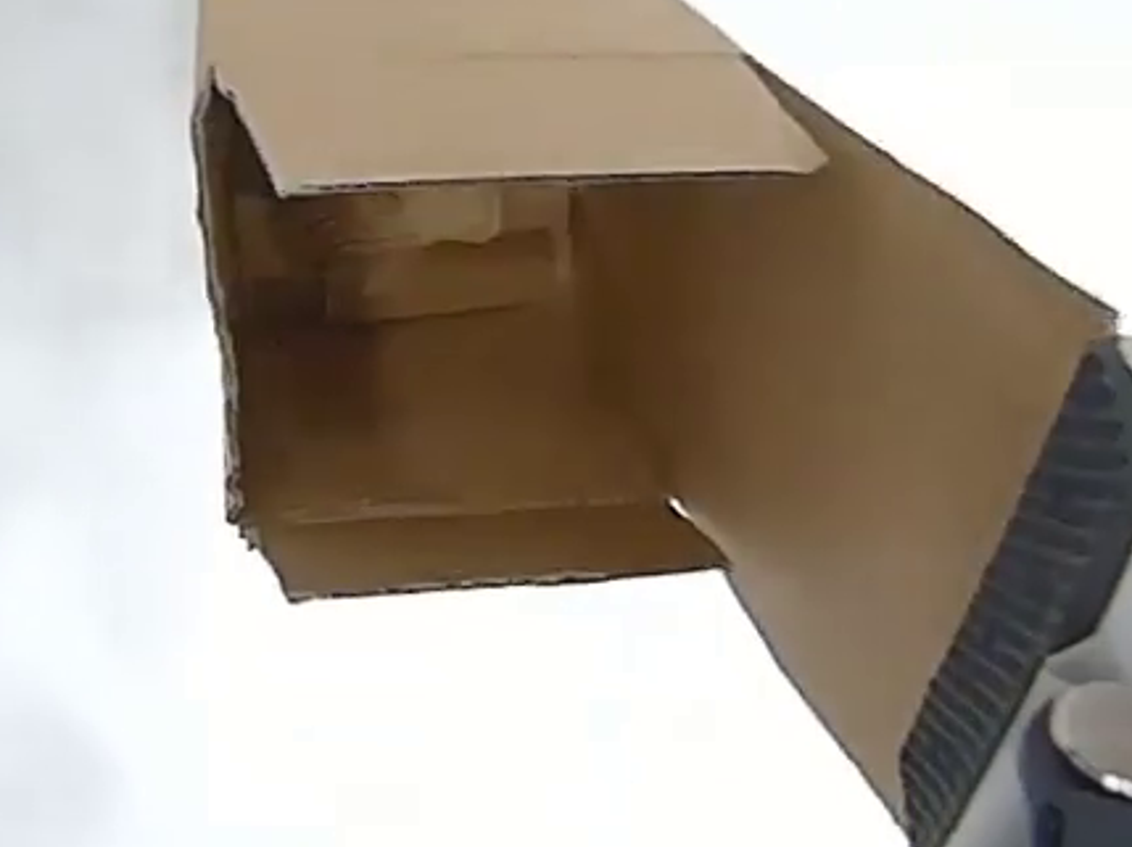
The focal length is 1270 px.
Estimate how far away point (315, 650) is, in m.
0.34
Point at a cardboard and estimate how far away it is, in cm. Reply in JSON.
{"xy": [552, 286], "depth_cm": 27.5}
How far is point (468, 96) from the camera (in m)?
0.17
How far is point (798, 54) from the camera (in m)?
0.28
